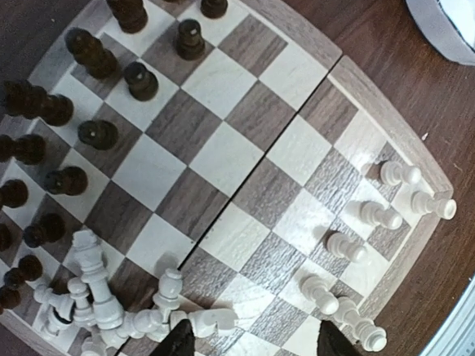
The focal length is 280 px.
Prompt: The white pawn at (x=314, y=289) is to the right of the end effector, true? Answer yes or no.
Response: Yes

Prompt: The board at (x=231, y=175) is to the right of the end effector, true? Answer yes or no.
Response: No

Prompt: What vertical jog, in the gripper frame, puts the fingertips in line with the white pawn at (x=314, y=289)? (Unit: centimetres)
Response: Down: 3.0 centimetres

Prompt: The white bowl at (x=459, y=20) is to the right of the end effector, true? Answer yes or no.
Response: Yes

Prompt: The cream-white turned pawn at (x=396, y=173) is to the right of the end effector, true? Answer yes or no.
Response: Yes

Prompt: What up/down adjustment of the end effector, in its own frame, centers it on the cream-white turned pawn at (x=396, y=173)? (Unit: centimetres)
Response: Up: 3.3 centimetres

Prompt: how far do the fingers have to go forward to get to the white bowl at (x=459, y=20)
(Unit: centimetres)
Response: ~19.1 centimetres

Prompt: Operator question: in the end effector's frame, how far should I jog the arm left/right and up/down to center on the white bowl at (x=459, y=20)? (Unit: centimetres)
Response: Right: 21.4 centimetres and up: 17.1 centimetres

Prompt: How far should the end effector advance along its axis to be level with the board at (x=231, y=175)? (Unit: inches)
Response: ~2.9 inches

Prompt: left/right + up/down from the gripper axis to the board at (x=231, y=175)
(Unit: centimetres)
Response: Left: 1.4 centimetres and up: 3.4 centimetres

